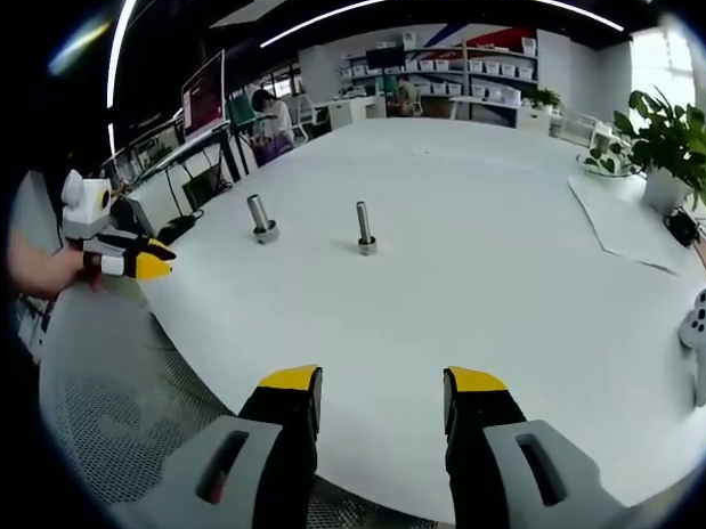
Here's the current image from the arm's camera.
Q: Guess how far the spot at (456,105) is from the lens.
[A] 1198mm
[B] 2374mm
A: B
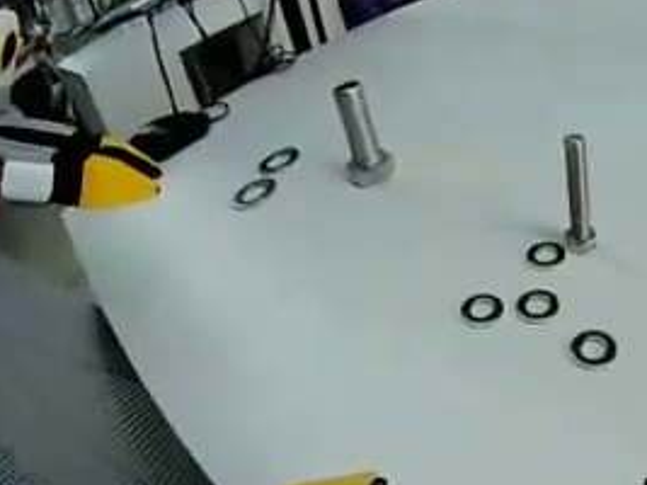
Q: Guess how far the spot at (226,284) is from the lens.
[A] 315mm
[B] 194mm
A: A
